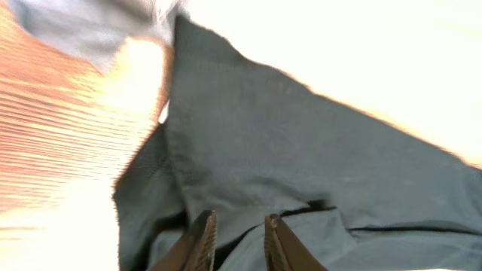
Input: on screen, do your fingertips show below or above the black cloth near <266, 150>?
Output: Below
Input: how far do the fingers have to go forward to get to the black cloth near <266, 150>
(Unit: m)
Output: Approx. 0.126 m
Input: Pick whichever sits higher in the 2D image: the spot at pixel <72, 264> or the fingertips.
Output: The fingertips
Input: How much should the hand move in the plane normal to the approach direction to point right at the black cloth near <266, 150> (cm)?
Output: 2.3 cm to the right / 3.9 cm down
